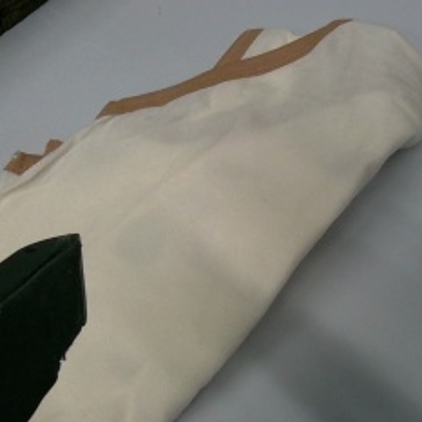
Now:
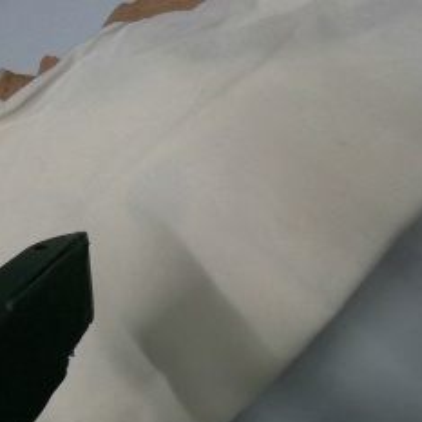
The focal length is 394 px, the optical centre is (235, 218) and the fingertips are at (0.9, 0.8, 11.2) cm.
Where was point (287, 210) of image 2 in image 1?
[231, 247]
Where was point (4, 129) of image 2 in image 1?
[19, 196]
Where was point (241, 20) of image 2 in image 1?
[198, 115]
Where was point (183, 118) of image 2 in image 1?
[157, 185]
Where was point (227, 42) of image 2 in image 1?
[188, 130]
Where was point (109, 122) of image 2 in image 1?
[102, 189]
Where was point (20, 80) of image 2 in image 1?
[32, 159]
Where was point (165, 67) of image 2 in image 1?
[143, 148]
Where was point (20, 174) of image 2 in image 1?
[32, 230]
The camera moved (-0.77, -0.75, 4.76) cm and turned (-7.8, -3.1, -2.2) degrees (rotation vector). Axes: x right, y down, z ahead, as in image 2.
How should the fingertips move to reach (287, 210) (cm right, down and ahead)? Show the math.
Same point in image 1: (231, 247)
Lens distortion: small
Corrected for the turn = (231, 247) rotated by (7.8, 3.1, 2.2) degrees = (252, 194)
Disparity in x = 252 − 287 = -35 px
Pixels from centre = 252 − 235 = 17 px
Depth = (focal length × move right − pixels from centre × move ahead) / disparity = (394 × (-0.77) − 17 × 4.76) / (-35) = (-303.38 − 80.92) / (-35) = -384.3 / (-35) = 11.0 cm
Right of the camera = (x − centre x) × depth / focal length = (287 − 235) × 11.0 / 394 = 1.5 cm
Down from the camera = (y − centre y) × depth / focal length = (210 − 218) × 11.0 / 394 = -0.2 cm
Offset = (right, down, depth) − fingertips = (1.5, -0.2, 11.0) − (0.9, 0.8, 11.2) = (0.6, -1.0, -0.2) cm
Is that point where the fingertips would close? maybe
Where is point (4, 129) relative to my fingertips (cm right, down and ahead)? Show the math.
Same point in image 1: (19, 196)
Lens distortion: small
Corrected for the turn = (19, 196) rotated by (7.8, 3.1, 2.2) degrees = (44, 135)
Disparity in x = 44 − 4 = 40 px
Pixels from centre = 44 − 235 = -191 px
Depth = (focal length × move right − pixels from centre × move ahead) / disparity = (394 × (-0.77) − (-191) × 4.76) / 40 = (-303.38 − (-909.16)) / 40 = 605.78 / 40 = 15.1 cm
Right of the camera = (x − centre x) × depth / focal length = (4 − 235) × 15.1 / 394 = -8.9 cm
Down from the camera = (y − centre y) × depth / focal length = (129 − 218) × 15.1 / 394 = -3.4 cm
Offset = (right, down, depth) − fingertips = (-8.9, -3.4, 15.1) − (0.9, 0.8, 11.2) = (-9.8, -4.2, 3.9) cm
Is that point where the fingertips would close? no
